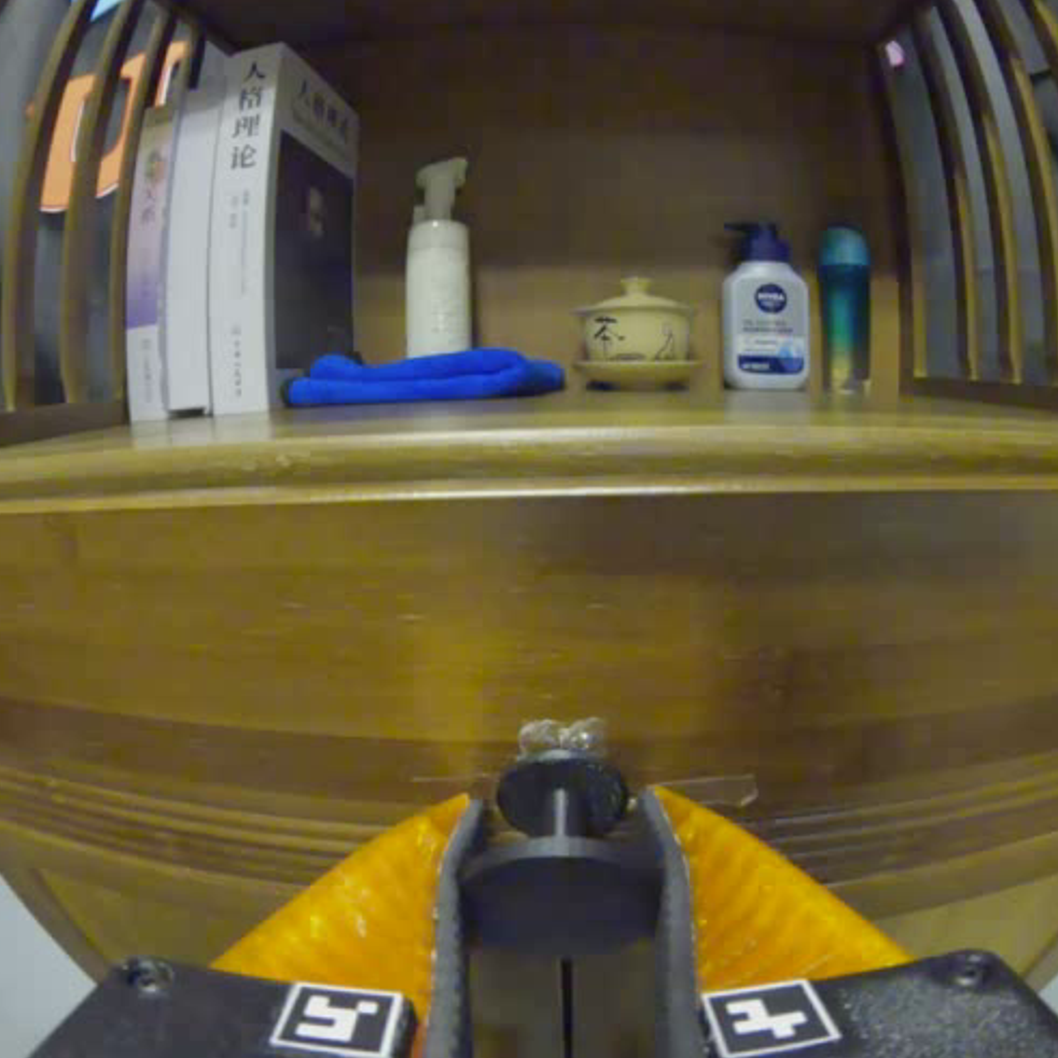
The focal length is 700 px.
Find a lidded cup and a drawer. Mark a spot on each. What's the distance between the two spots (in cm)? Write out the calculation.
Lidded cup: at (636, 330), depth ≈ 41.6 cm
Drawer: at (552, 651), depth ≈ 13.4 cm
Gap in the image plane ≈ 17.8 cm
Depth gap = 41.6 - 13.4 = 28.2 cm
Total distance = sqrt(gap in the image plane^2 + depth gap^2) = sqrt(17.8^2 + 28.2^2) = 33.3 cm
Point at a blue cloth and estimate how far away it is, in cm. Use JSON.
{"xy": [423, 378], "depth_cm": 36.1}
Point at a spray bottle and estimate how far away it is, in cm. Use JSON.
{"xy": [438, 266], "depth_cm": 43.1}
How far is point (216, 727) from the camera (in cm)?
14.0
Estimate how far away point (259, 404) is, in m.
0.347
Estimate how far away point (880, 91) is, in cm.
41.6
